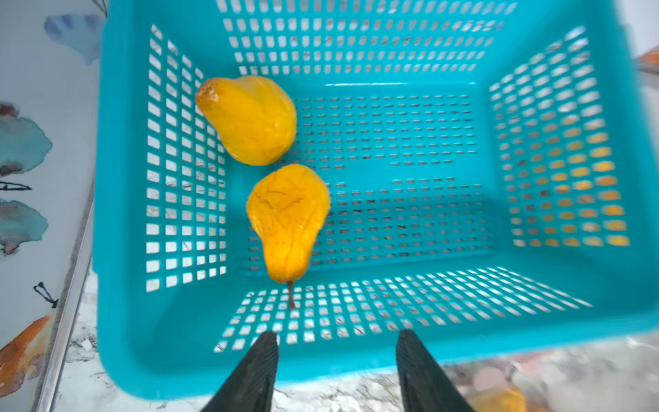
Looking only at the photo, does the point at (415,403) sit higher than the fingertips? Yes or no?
No.

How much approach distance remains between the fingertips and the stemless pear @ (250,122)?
Roughly 4.9 in.

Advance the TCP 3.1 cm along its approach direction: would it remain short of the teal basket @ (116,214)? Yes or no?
yes

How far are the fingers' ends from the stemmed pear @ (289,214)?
Close to 3.9 in.

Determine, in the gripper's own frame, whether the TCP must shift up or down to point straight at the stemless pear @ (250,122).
The gripper should go up.

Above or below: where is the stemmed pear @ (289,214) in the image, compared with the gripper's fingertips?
The stemmed pear @ (289,214) appears above the gripper's fingertips in the image.

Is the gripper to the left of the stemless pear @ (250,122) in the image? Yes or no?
no

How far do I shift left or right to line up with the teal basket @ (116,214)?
Close to 4.5 in left.

